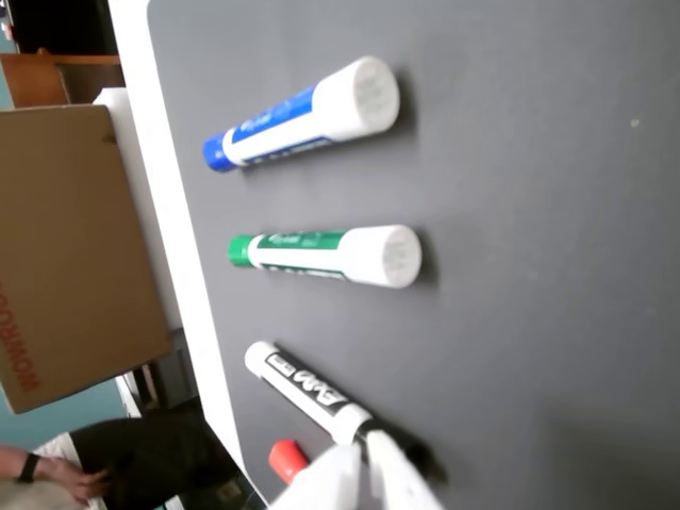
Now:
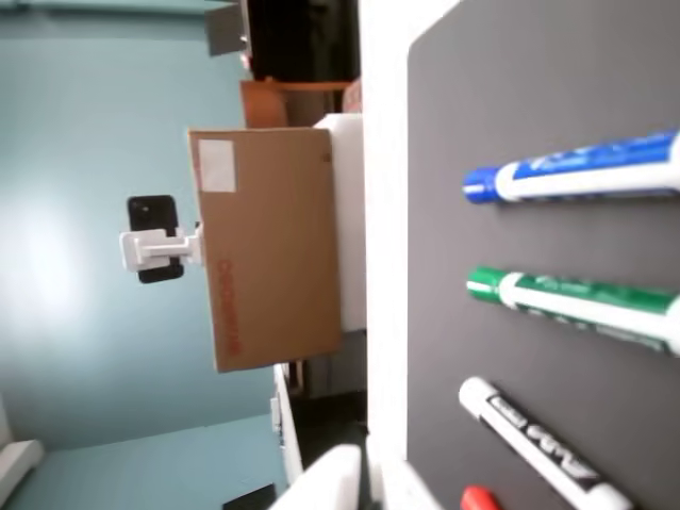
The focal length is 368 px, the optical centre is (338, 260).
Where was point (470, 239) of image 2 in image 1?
[233, 208]
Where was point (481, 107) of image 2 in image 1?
[213, 72]
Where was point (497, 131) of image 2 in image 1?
[228, 96]
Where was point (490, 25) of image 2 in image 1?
out of view
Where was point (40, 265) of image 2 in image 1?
out of view
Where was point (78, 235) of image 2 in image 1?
out of view
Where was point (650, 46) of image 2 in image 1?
[307, 3]
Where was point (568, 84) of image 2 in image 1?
[264, 46]
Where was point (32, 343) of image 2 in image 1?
out of view
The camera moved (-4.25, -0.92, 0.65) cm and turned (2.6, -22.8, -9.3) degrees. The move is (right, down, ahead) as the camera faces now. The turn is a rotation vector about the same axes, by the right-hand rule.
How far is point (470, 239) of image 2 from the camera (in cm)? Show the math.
In image 1: (233, 208)
Lens distortion: small
With the camera's turn undone = (233, 208) rotated by (-2.6, 22.8, 9.3) degrees = (390, 222)
Parallax in x = 390 - 470 = -80 px
Pixels from centre = 390 - 338 = 52 px
Depth = (focal length * move right - pixels from centre * move ahead) / parallax = (368 * (-4.25) - 52 * 0.65) / (-80) = (-1564 - 33.8) / (-80) = -1597.8 / (-80) = 20.0 cm
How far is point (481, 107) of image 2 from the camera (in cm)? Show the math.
In image 1: (213, 72)
Lens distortion: small
With the camera's turn undone = (213, 72) rotated by (-2.6, 22.8, 9.3) degrees = (393, 94)
Parallax in x = 393 - 481 = -88 px
Pixels from centre = 393 - 338 = 55 px
Depth = (focal length * move right - pixels from centre * move ahead) / parallax = (368 * (-4.25) - 55 * 0.65) / (-88) = (-1564 - 35.75) / (-88) = -1599.75 / (-88) = 18.2 cm
